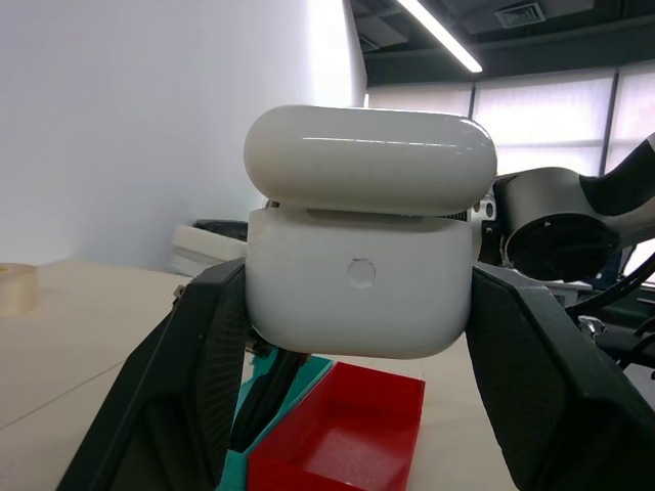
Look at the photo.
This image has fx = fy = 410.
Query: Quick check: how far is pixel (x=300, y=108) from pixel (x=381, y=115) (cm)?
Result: 1.6 cm
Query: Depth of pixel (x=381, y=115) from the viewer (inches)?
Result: 3.1 in
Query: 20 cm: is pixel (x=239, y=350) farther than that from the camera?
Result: no
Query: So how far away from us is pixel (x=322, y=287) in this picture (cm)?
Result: 8.5 cm
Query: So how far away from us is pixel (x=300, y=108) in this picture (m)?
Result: 0.080 m
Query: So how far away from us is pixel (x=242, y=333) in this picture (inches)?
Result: 3.4 in
